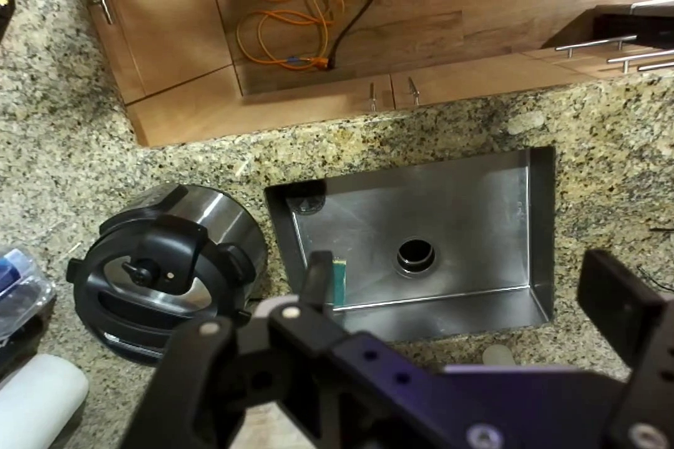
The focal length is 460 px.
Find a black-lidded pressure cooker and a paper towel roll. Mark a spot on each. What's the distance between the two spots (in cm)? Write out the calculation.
Black-lidded pressure cooker: pixel (170, 267), depth ≈ 59.9 cm
Paper towel roll: pixel (24, 412), depth ≈ 86.2 cm
Gap in the image plane ≈ 49.3 cm
Depth gap = 86.2 − 59.9 = 26.3 cm
Distance = √(gap in the image plane² + depth gap²) = √(49.3² + 26.3²) = 55.9 cm
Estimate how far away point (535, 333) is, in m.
0.96
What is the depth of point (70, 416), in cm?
96.7
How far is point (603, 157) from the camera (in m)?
0.79
